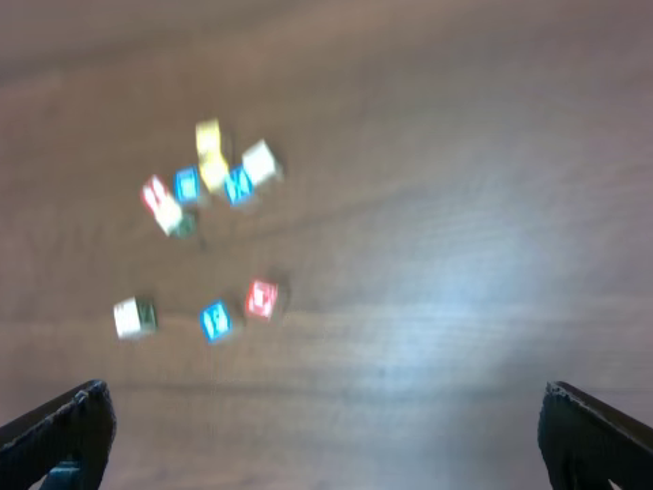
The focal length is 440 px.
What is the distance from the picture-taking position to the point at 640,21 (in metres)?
0.40

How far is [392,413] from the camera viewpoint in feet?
1.33

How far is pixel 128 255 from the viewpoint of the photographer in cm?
53.7

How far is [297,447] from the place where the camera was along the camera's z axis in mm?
428

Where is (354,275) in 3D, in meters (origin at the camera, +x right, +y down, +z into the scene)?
(0.028, 0.031, 0.442)

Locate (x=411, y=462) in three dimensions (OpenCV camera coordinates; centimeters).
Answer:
(7.6, 19.4, 39.3)

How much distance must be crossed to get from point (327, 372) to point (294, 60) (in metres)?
0.35

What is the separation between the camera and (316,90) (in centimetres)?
49.7

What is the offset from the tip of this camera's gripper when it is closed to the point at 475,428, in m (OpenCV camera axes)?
(0.130, 0.124, 0.287)

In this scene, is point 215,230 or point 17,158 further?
point 17,158

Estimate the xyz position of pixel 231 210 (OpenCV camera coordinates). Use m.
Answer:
(-0.108, -0.040, 0.502)

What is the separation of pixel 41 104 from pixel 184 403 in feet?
1.62

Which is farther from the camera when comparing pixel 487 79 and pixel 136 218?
pixel 136 218

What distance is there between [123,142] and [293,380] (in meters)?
0.38

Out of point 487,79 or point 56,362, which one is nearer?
point 487,79

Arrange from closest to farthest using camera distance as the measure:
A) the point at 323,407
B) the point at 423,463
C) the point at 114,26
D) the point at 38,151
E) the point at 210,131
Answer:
the point at 423,463 < the point at 323,407 < the point at 210,131 < the point at 114,26 < the point at 38,151

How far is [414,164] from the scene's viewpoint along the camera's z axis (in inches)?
17.51

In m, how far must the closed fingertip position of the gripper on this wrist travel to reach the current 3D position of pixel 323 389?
0.35

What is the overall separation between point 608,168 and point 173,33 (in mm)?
539

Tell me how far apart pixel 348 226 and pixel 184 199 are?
0.19 m

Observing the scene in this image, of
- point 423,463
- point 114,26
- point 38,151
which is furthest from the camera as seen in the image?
point 38,151

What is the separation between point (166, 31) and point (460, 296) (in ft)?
1.66

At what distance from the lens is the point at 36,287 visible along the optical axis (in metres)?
0.57

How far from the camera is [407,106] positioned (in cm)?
45.9

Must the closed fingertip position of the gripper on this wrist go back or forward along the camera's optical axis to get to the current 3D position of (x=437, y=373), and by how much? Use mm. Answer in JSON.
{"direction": "forward", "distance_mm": 305}

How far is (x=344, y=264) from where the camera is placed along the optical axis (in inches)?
17.62

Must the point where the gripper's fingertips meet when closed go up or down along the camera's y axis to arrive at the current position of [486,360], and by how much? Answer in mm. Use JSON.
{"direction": "down", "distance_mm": 67}
